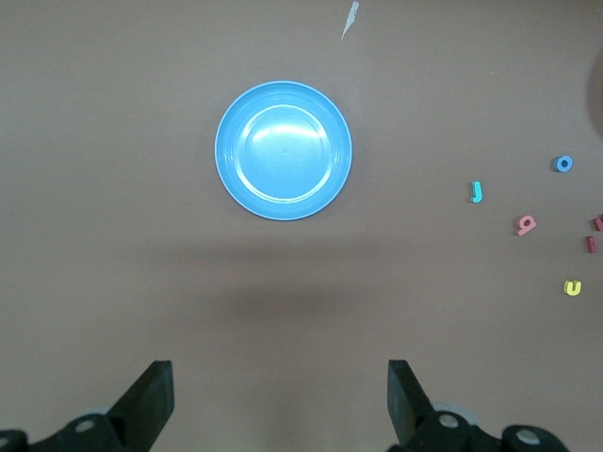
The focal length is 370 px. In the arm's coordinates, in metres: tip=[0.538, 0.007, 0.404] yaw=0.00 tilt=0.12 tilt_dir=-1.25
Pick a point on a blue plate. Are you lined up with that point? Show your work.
Blue plate: at (284, 140)
Going straight down, the gripper lands at: (287, 219)
Error right in the image ≈ -0.002 m
Error up in the image ≈ 0.116 m
Image right, in the arm's axes = (cos(yaw), sin(yaw)) = (cos(0.00), sin(0.00)) = (1.000, 0.000)
Image up, in the arm's axes = (-sin(yaw), cos(yaw)) = (0.000, 1.000)
Move = error right * image right + error up * image up = -0.002 * (1.000, 0.000) + 0.116 * (0.000, 1.000) = (-0.002, 0.116) m
New position = tip + move = (0.538, 0.007) + (-0.002, 0.116) = (0.536, 0.123) m
Length of the move = sqrt((-0.002)^2 + 0.116^2) = 0.116 m
Lined up (within 0.02 m)? 0.116 >= 0.02, so no
